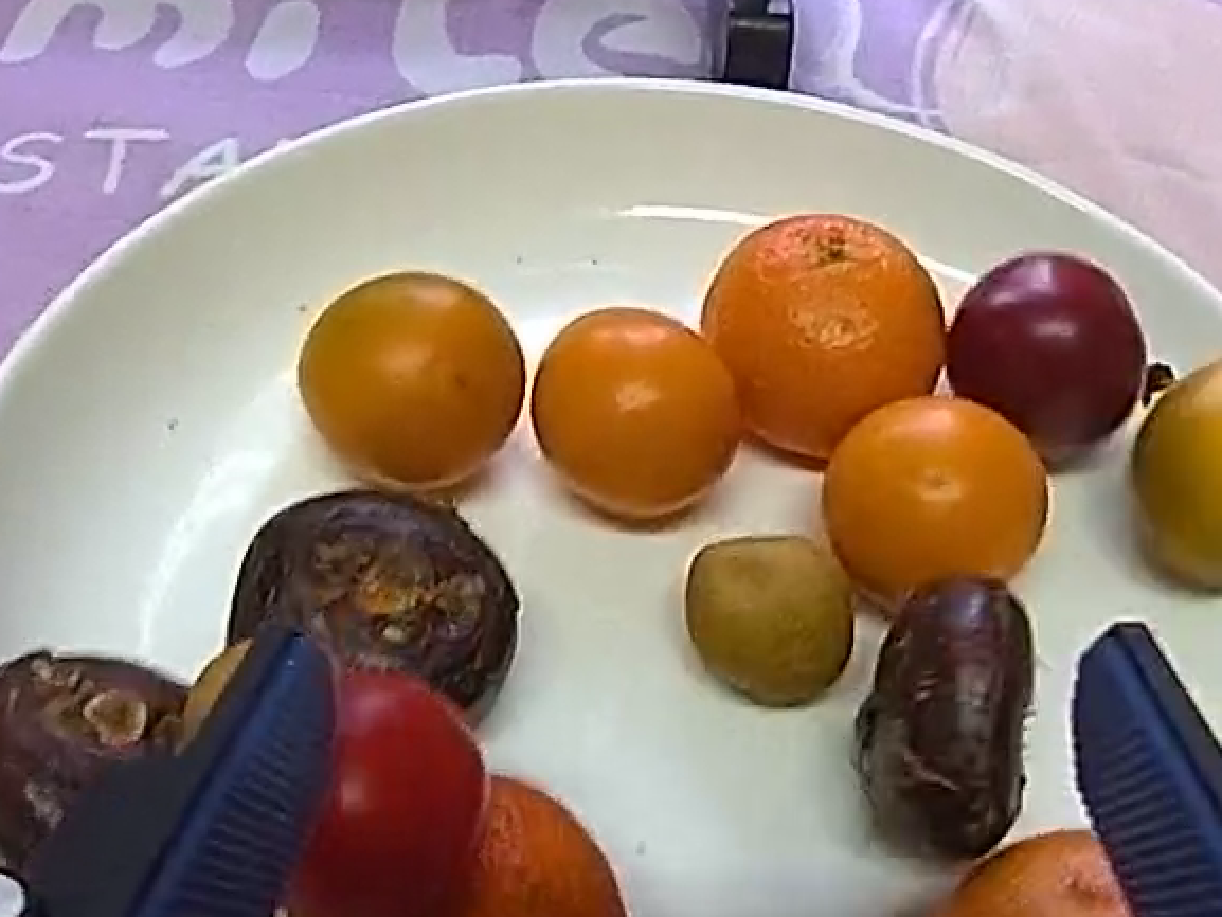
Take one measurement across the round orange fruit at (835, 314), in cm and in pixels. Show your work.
Physical size ≈ 4.0 cm
Edges: (733, 378), (918, 263)
Size in pixels = √((918 − 733)² + (378 − 263)²) = 218 px
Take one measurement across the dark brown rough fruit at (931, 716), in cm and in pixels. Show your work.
Physical size ≈ 2.3 cm
Edges: (861, 710), (1024, 724)
Size in pixels = √((1024 − 861)² + (724 − 710)²) = 164 px
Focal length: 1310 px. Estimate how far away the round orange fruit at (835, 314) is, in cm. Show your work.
Depth = focal length × physical size / size in pixels = 1310 × 4.0 / 218 = 24.0 cm
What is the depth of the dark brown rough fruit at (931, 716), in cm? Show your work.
Depth = focal length × physical size / size in pixels = 1310 × 2.3 / 164 = 18.4 cm
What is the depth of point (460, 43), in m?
0.323
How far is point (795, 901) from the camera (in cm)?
18.4
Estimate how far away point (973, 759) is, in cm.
16.6
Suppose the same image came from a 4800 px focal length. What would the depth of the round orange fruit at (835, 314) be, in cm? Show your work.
Depth = focal length × physical size / size in pixels = 4800 × 4.0 / 218 = 88.1 cm
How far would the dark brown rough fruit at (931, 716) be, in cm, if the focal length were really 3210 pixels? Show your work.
Depth = focal length × physical size / size in pixels = 3210 × 2.3 / 164 = 45.0 cm
